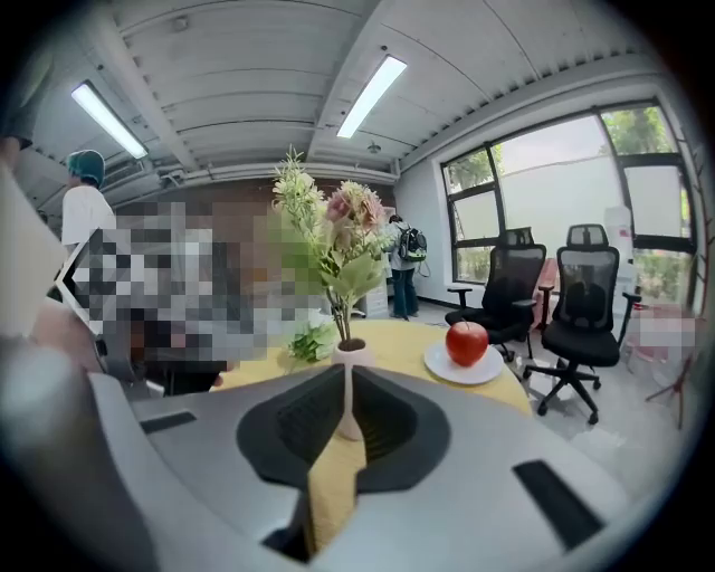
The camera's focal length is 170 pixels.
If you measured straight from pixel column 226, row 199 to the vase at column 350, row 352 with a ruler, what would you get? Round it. Around 319 cm, point to point.
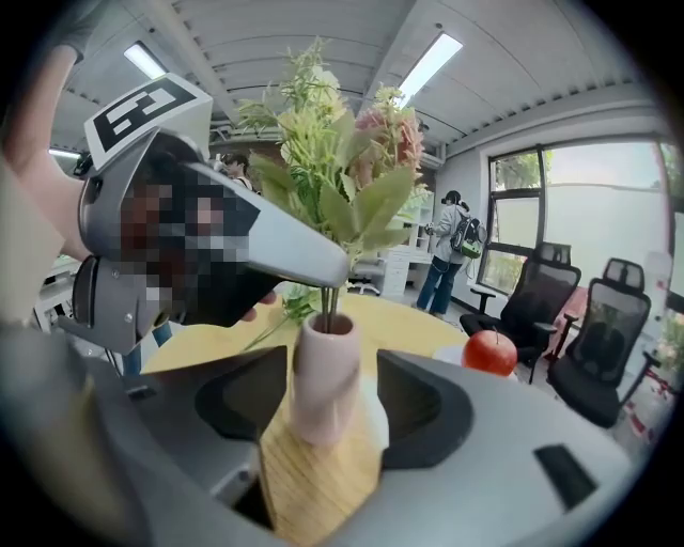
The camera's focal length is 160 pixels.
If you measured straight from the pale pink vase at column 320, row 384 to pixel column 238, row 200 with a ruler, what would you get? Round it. Around 13 cm, point to point.
